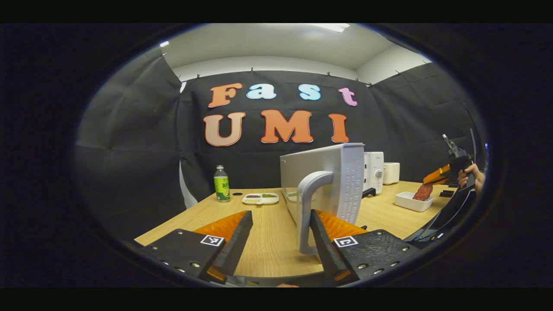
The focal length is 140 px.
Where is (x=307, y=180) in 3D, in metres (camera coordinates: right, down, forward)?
(0.033, 0.026, 0.143)

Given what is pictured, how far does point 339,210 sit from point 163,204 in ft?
3.445

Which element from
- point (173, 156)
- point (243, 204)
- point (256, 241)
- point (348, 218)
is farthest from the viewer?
point (173, 156)

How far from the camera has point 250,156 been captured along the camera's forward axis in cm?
94.6

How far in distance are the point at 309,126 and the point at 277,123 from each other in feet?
0.755

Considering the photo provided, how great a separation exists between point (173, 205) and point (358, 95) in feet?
6.267

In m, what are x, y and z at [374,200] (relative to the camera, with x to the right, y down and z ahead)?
(0.394, 0.188, 0.429)

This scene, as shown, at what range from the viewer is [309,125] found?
0.956 meters

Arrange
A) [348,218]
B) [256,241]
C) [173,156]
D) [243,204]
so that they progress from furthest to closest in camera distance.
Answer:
[173,156], [243,204], [256,241], [348,218]

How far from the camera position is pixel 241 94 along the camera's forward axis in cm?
96.2

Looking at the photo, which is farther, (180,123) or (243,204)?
(180,123)

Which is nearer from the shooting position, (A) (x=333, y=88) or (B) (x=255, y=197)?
(B) (x=255, y=197)

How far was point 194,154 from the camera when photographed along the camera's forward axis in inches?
37.50

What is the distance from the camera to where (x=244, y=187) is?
0.947 meters

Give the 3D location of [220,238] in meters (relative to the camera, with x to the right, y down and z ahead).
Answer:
(-0.038, 0.061, 0.074)

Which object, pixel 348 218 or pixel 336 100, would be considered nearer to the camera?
pixel 348 218

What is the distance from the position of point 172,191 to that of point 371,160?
1.243 m

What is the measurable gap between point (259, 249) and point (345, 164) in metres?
0.253

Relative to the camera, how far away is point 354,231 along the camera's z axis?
0.089 meters

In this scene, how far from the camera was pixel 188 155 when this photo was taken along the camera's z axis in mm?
912

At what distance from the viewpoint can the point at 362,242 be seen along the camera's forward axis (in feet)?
0.205

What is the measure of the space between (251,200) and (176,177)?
713 mm

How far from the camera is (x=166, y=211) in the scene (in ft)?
2.217
